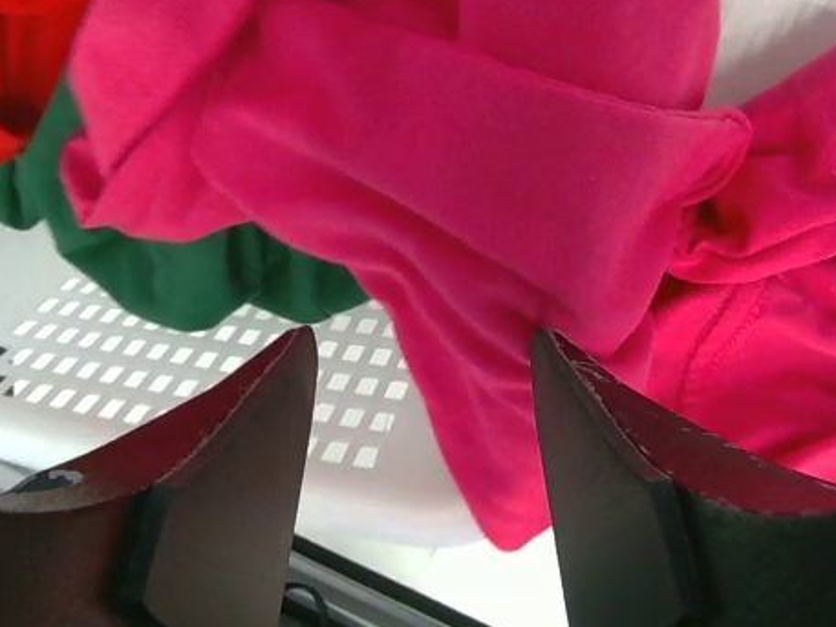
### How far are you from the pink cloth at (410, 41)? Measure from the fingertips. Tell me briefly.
The separation between the fingertips and the pink cloth at (410, 41) measures 6.4 cm.

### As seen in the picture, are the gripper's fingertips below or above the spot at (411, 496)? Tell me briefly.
In the picture, the gripper's fingertips are above the spot at (411, 496).

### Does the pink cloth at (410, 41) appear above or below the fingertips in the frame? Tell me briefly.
In the frame, the pink cloth at (410, 41) is above the fingertips.

